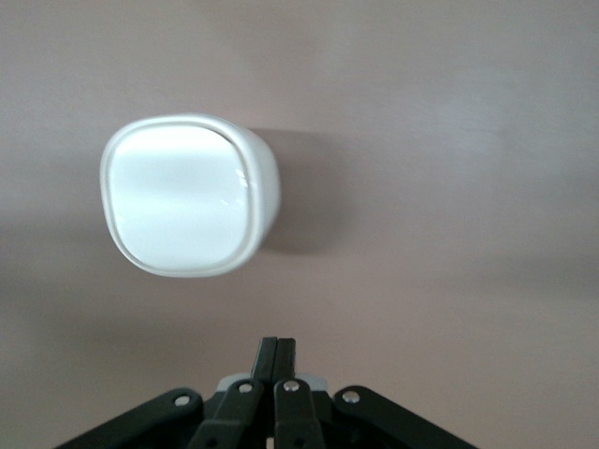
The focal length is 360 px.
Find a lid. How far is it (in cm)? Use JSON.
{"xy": [178, 195], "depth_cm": 28.8}
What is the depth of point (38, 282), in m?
0.474
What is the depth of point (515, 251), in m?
0.408
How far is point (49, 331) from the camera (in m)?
0.487
